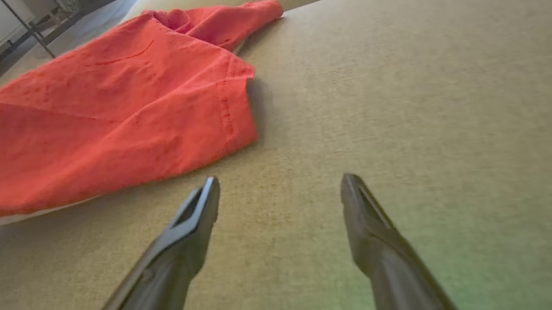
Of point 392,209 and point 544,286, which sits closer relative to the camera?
point 544,286

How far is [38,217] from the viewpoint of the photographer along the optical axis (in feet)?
0.69

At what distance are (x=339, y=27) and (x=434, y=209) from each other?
17.7 cm

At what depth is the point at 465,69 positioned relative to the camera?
172mm

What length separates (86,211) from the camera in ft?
0.65

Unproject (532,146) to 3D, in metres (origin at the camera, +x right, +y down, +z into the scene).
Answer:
(0.112, -0.004, 0.132)

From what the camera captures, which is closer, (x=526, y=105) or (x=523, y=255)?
(x=523, y=255)

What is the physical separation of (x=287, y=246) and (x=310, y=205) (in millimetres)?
22

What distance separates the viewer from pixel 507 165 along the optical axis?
131 millimetres

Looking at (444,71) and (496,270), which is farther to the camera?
(444,71)

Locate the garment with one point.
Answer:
[94, 114]

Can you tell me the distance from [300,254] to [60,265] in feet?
0.46

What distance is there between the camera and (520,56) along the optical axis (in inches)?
6.53

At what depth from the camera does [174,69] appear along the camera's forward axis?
8.76 inches

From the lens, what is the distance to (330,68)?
0.21 m

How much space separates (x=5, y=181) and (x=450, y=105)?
26.3 cm

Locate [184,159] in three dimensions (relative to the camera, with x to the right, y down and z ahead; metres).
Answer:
(-0.055, 0.002, 0.185)

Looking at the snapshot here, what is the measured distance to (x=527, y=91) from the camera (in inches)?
5.91
